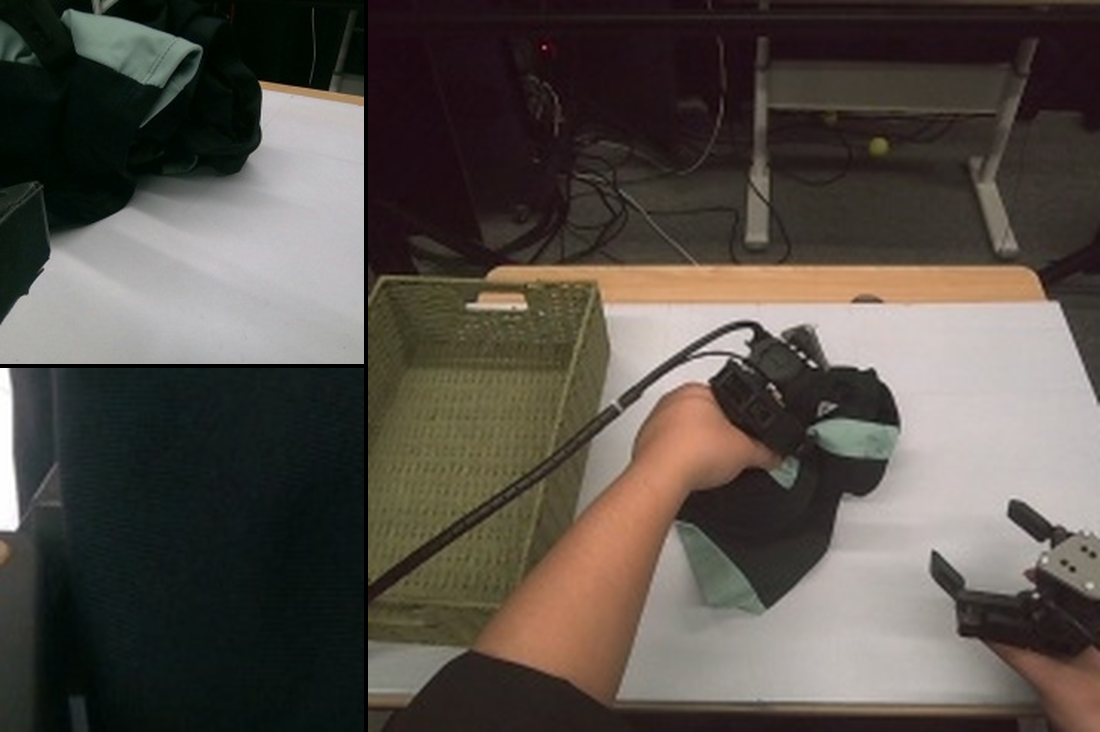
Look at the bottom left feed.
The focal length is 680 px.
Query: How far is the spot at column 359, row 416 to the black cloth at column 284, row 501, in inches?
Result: 0.5 inches.
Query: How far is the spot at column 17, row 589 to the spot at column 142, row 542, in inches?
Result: 0.6 inches.
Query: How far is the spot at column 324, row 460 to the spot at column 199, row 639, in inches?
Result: 1.0 inches.
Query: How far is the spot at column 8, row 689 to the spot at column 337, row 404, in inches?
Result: 1.8 inches.
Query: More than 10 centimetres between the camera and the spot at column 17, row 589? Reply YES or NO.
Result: NO.
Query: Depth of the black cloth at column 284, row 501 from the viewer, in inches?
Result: 3.1 inches.
